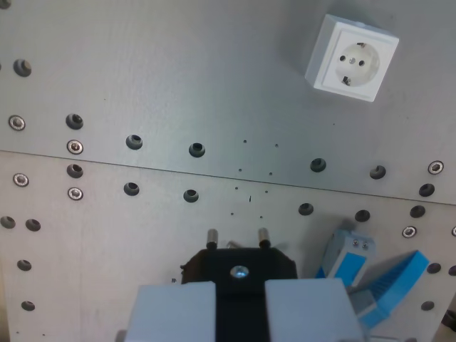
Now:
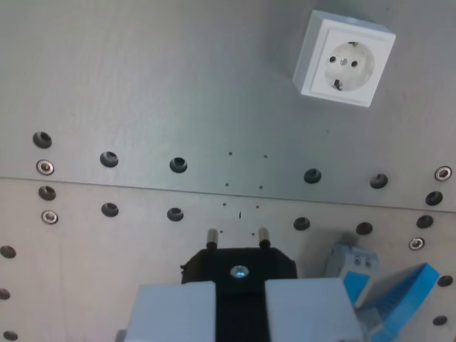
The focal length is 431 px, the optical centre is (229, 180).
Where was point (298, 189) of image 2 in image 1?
[304, 176]
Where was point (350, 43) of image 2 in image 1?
[358, 44]
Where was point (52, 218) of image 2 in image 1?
[77, 194]
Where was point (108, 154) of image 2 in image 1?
[133, 137]
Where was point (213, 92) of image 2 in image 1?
[232, 84]
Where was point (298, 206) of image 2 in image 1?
[304, 193]
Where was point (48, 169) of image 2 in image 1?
[77, 148]
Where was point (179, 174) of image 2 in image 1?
[197, 158]
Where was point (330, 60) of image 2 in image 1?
[341, 59]
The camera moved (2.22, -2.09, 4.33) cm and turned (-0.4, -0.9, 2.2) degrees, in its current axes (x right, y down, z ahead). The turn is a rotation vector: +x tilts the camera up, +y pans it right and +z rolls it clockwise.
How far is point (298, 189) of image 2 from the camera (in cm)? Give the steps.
Same point in image 1: (304, 176)
Lens distortion: small
With the camera's turn undone = (304, 176) rotated by (0.4, 0.9, -2.2) degrees = (311, 170)
Shift in y = 170 - 189 = -19 px
Pixels from centre = 170 - 180 = -10 px
Depth = (focal length * move down - pixels from centre * move ahead) / shift = (431 * (-2.09) - (-10) * 4.33) / (-19) = (-900.79 - (-43.3)) / (-19) = -857.49 / (-19) = 45.1 cm
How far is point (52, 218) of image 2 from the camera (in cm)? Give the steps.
Same point in image 1: (77, 194)
Lens distortion: small
With the camera's turn undone = (77, 194) rotated by (0.4, 0.9, -2.2) degrees = (85, 197)
Shift in x = 85 - 52 = 33 px
Pixels from centre = 85 - 229 = -144 px
Depth = (focal length * move right - pixels from centre * move ahead) / shift = (431 * 2.22 - (-144) * 4.33) / 33 = (956.82 - (-623.52)) / 33 = 1580.34 / 33 = 47.9 cm
